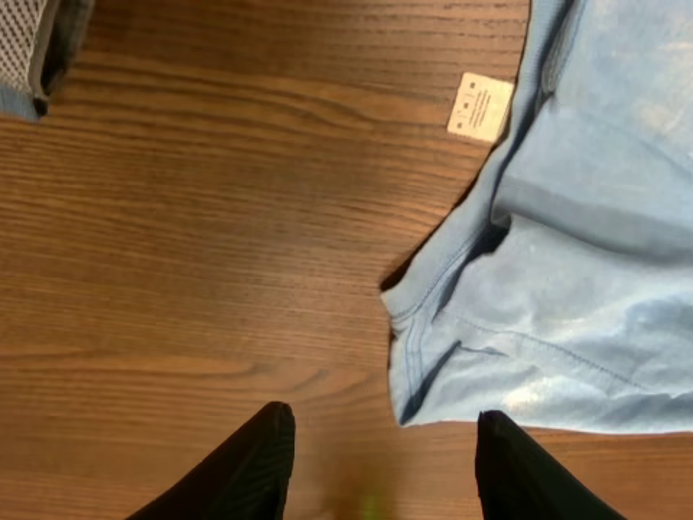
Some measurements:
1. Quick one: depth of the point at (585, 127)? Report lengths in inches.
7.9in.
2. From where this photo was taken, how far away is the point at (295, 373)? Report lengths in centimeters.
28.5cm.
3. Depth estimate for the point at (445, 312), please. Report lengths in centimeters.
25.6cm.
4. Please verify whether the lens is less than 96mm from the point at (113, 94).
No.
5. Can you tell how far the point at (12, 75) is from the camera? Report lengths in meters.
0.134m.
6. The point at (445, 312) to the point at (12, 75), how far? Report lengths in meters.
0.205m.
